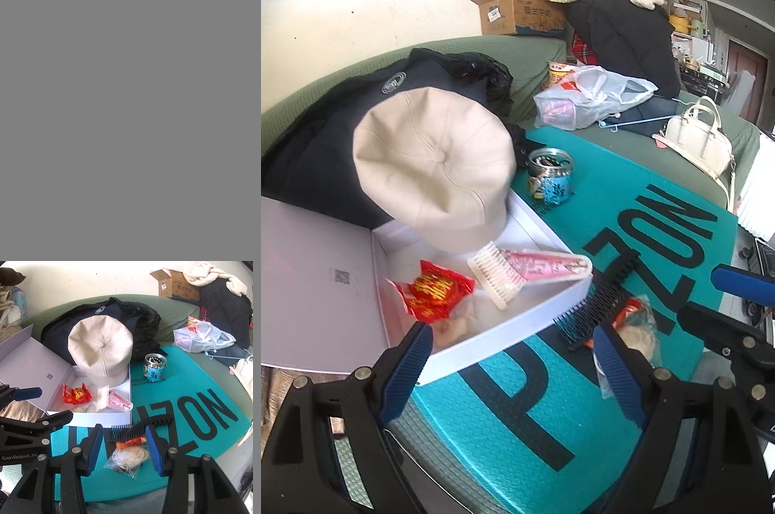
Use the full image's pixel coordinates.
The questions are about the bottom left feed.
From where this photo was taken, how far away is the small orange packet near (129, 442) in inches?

9 inches

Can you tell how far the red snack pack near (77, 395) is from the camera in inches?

13 inches

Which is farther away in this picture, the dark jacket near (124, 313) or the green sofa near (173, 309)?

the green sofa

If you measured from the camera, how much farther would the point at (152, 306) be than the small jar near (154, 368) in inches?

9 inches

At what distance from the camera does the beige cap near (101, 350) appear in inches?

15 inches

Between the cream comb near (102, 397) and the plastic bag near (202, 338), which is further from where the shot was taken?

the plastic bag

